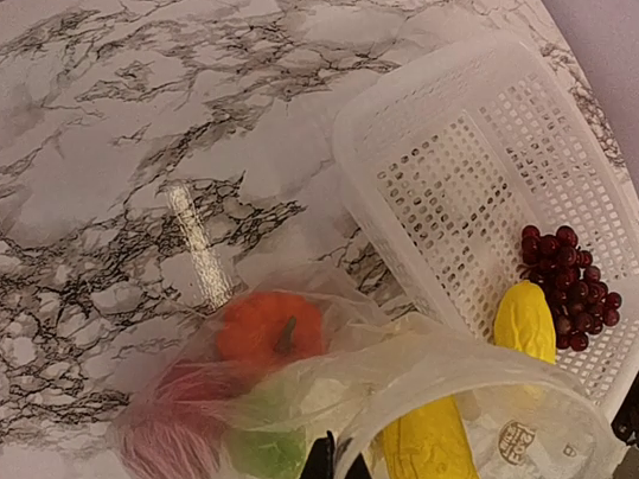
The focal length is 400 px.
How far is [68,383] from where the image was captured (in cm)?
24.5

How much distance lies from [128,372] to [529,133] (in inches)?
17.01

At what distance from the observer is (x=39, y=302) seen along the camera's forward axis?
0.249 m

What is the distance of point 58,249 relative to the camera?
0.261 meters

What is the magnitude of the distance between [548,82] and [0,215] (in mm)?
496

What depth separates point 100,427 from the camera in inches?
9.68

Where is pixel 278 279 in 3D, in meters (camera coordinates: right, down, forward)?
(-0.032, 0.031, 0.311)

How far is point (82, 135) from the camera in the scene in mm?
280

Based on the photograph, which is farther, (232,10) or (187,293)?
(232,10)

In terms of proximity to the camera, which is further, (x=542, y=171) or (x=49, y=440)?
(x=542, y=171)

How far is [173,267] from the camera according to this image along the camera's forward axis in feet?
0.943

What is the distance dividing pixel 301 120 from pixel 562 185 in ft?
0.923

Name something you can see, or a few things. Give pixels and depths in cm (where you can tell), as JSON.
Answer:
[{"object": "pumpkin", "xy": [266, 327], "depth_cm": 25.0}, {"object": "white basket", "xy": [420, 108]}]

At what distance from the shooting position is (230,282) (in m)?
0.299

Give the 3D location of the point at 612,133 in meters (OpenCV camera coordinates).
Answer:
(0.499, -0.185, 0.542)

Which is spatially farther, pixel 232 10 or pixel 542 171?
pixel 542 171

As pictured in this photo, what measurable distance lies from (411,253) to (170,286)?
0.176 metres

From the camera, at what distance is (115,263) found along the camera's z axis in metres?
0.274
